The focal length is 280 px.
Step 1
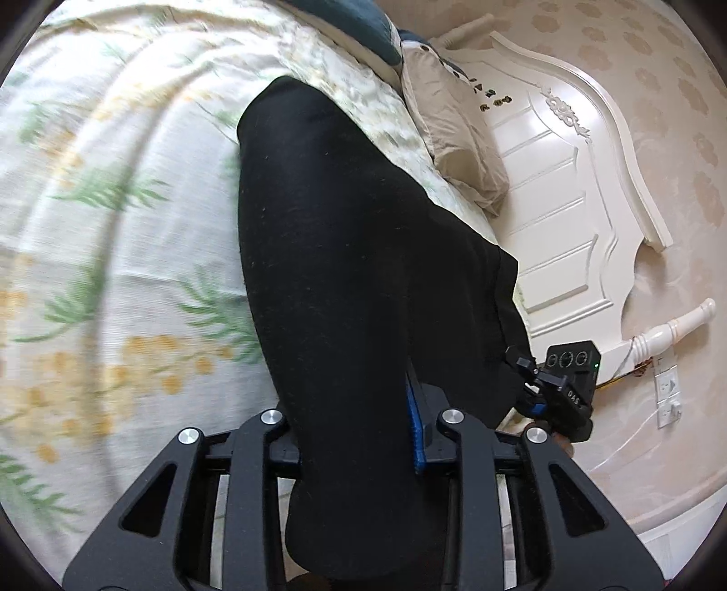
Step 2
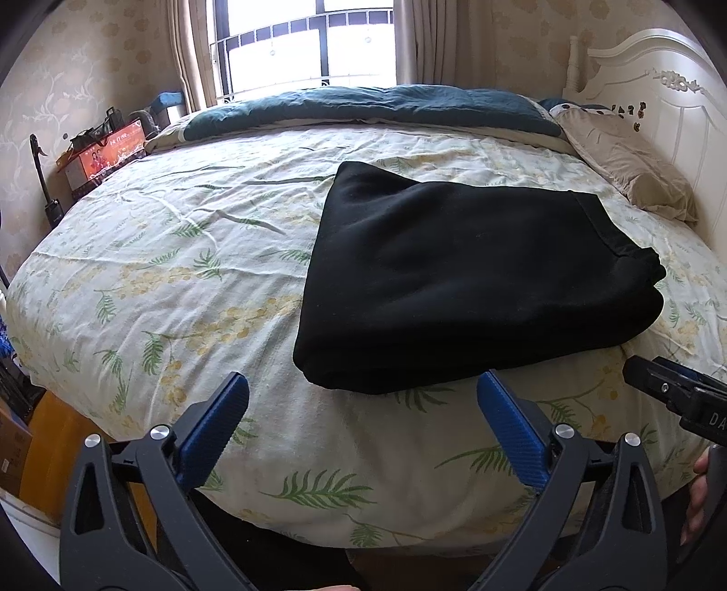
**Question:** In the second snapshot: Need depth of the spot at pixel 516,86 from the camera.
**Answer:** 42.0 inches

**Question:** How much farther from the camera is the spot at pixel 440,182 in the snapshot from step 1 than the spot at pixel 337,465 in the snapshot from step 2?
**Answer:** 14.5 inches

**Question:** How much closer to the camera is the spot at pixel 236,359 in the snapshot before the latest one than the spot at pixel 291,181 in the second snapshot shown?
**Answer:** 10.5 inches

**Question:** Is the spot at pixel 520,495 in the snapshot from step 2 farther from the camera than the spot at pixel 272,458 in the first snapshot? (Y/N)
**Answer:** Y

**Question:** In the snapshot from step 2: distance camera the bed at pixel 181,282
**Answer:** 9.0 inches

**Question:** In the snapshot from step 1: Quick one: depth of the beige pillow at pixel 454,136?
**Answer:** 20.5 inches

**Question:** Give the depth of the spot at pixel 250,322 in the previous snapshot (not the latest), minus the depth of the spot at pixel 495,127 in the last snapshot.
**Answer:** -20.4 inches

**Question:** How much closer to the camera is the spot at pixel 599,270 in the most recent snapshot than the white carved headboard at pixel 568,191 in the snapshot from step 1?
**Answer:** 18.1 inches

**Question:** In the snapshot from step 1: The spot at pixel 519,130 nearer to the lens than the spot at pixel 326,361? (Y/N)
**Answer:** N

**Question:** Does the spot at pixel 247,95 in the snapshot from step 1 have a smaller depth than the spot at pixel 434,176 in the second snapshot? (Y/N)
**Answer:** Y

